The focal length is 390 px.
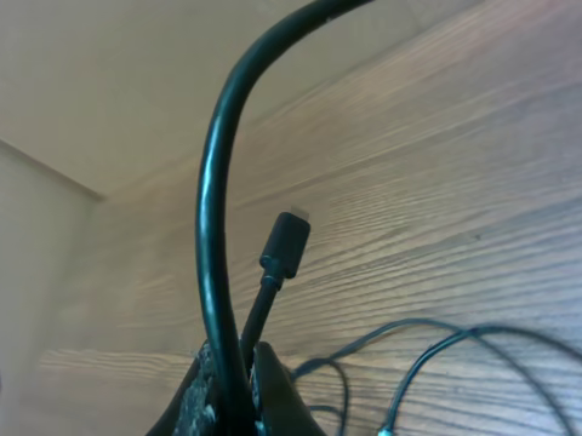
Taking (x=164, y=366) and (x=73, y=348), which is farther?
(x=73, y=348)

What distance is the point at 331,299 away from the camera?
399 mm

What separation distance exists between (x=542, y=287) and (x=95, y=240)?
2.878 feet

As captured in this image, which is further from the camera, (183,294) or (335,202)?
(183,294)

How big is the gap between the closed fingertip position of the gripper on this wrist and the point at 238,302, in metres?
0.398

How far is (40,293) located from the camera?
0.865 meters

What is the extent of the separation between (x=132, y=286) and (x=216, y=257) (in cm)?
66.9

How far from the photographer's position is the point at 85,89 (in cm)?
63.3

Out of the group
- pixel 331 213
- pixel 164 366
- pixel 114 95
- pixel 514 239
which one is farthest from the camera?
pixel 114 95

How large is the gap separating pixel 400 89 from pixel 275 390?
45.2 centimetres

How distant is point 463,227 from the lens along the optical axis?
347mm

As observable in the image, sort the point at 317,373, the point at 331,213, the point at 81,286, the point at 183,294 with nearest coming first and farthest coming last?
the point at 317,373 < the point at 331,213 < the point at 183,294 < the point at 81,286

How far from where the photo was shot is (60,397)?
0.677 m

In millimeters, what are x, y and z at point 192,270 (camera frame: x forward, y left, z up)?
(577, 149, -79)

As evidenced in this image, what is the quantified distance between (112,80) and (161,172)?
0.756 ft

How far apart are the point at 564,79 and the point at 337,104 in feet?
0.798

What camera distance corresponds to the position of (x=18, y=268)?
0.840 meters

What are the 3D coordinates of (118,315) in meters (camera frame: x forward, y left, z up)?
(0.662, 0.304, -0.172)

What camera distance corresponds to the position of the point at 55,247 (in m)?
0.912

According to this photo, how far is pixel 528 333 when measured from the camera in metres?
0.286

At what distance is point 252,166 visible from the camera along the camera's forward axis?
1.937 feet

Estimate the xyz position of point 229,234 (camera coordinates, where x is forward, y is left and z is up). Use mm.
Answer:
(553, 88, -23)

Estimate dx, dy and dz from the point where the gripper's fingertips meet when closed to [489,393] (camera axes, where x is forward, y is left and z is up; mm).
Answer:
(190, -145, -86)

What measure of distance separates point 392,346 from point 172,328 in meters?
0.327

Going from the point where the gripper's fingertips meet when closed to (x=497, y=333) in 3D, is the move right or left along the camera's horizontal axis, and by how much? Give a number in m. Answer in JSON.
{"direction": "right", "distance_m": 0.157}

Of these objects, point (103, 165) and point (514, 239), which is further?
point (103, 165)

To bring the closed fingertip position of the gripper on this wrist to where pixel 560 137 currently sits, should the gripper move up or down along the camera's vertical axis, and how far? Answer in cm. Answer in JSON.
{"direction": "up", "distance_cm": 9.8}
